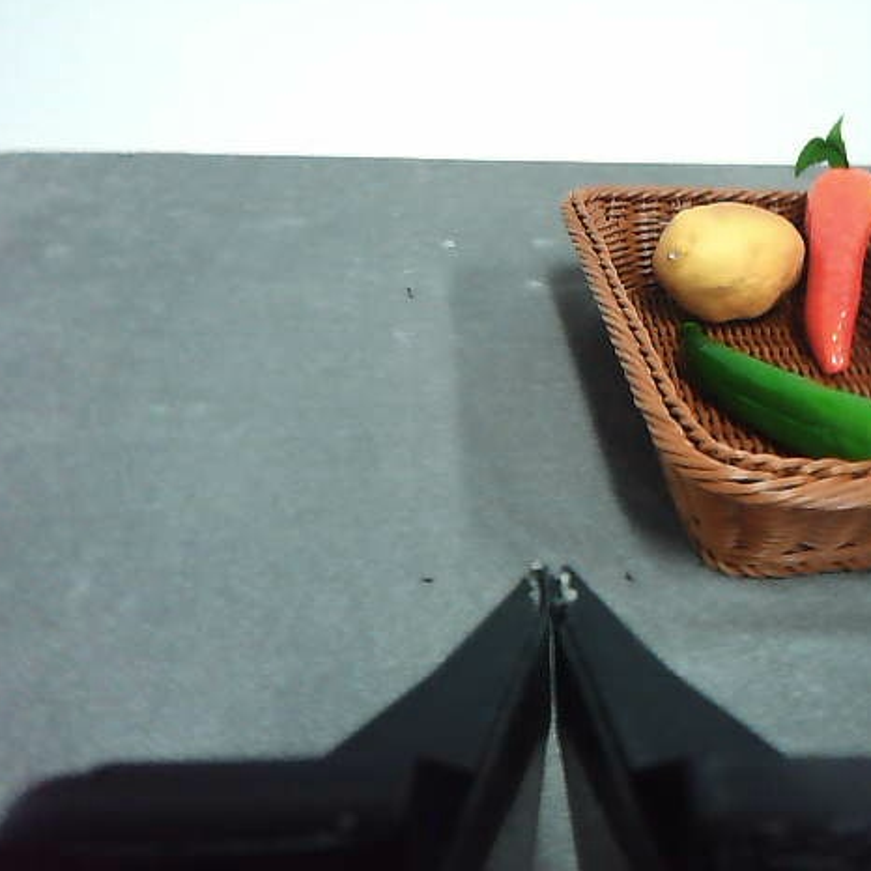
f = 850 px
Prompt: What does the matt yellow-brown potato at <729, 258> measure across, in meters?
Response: About 0.082 meters.

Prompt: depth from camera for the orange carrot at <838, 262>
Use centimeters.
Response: About 45.2 centimeters.

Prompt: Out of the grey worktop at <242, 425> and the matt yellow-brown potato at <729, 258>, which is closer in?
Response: The grey worktop.

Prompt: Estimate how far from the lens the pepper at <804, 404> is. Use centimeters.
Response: About 35.2 centimeters.

